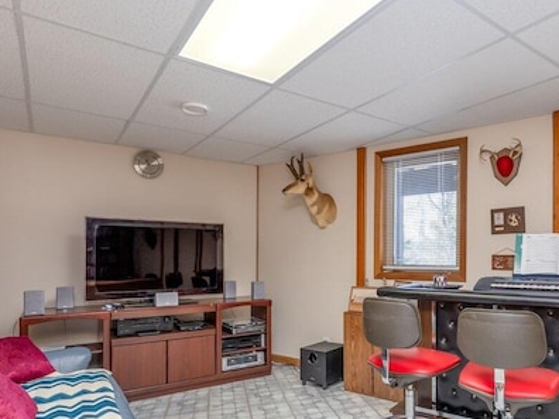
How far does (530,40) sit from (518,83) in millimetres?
556

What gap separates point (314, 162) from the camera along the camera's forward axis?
181 inches

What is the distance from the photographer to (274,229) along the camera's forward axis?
489cm

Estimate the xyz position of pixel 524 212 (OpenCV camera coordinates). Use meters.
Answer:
(1.98, 0.02, 2.95)

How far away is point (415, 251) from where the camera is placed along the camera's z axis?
372cm

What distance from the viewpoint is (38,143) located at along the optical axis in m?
4.12

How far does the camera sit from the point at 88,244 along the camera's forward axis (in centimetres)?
388

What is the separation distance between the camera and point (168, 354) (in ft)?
12.4

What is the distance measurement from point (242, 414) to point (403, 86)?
9.04 ft

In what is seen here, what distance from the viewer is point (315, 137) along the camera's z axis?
3.87 meters

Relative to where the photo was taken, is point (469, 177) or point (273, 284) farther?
point (273, 284)

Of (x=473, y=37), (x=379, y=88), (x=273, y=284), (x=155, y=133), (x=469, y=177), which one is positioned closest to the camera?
(x=473, y=37)

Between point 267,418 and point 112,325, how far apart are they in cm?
173

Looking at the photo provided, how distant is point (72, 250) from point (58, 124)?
3.80 feet

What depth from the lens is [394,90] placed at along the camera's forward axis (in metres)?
2.71

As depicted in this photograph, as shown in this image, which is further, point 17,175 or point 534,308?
point 17,175

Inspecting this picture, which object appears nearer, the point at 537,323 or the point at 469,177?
the point at 537,323

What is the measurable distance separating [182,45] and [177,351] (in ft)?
8.80

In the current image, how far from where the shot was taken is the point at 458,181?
137 inches

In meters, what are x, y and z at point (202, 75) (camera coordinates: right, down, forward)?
(-0.44, -0.80, 2.67)

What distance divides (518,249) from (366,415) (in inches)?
68.3

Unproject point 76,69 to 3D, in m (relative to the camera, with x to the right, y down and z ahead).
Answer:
(-1.15, -0.79, 2.69)

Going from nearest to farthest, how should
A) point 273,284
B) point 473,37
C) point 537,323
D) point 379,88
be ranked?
point 537,323
point 473,37
point 379,88
point 273,284
